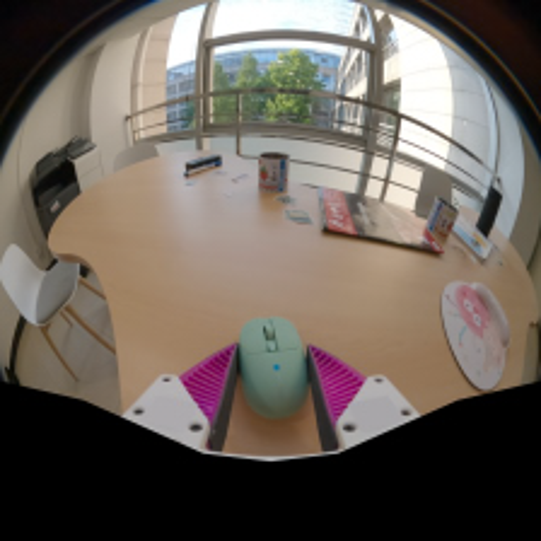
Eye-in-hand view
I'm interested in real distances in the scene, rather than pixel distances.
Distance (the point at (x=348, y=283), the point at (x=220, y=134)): 1.93 meters
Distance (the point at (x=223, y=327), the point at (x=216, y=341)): 0.02 meters
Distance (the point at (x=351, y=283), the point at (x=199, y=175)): 0.55 meters
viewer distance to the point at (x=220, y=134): 1.61 meters
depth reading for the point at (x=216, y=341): 0.21 meters
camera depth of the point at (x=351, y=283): 0.27 meters
